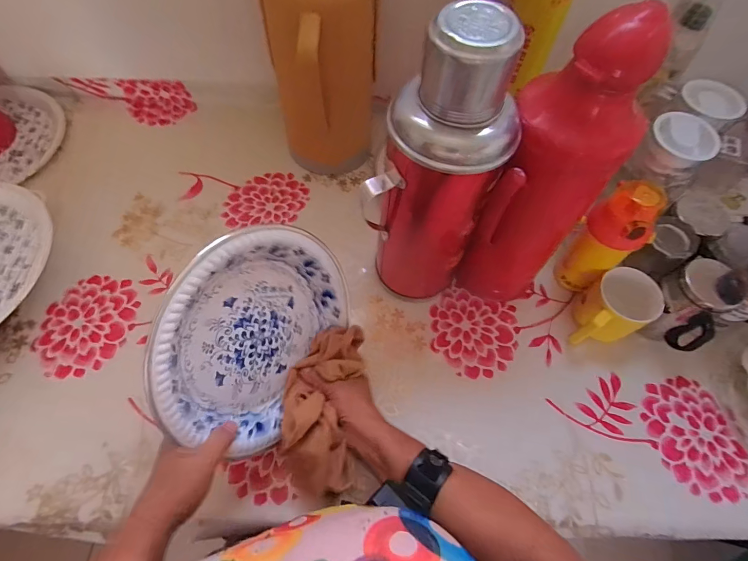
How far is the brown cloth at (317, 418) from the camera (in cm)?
45.0
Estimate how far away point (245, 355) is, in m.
0.400
